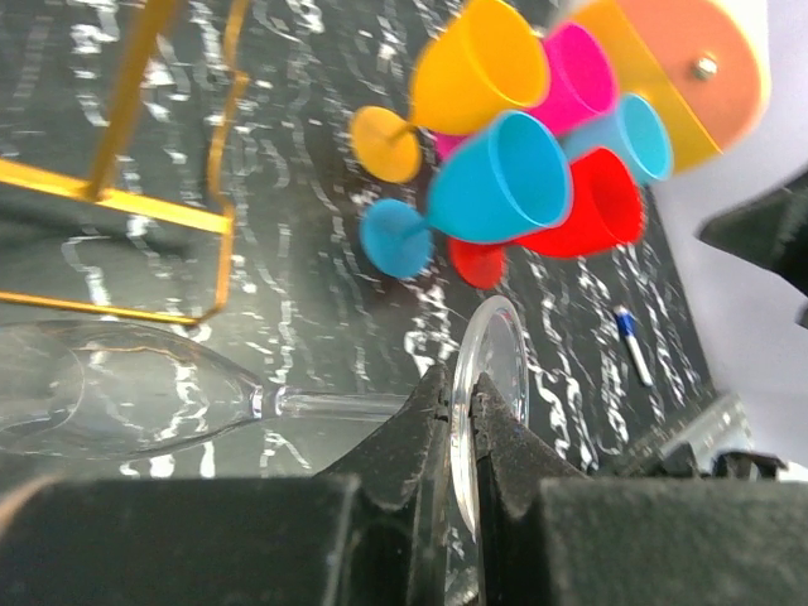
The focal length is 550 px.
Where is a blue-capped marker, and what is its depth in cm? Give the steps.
Position in the image: (625, 322)
Edges: (619, 305), (645, 386)
Apparent size = sqrt((645 - 619)^2 + (386 - 305)^2) = 85 px
Real size: about 11.2 cm
Distance from the camera = focal length * real size / apparent size = 550 * 11.2 / 85 = 72.5 cm
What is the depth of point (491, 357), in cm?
14.5
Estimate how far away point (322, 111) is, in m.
0.474
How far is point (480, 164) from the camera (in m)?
0.364
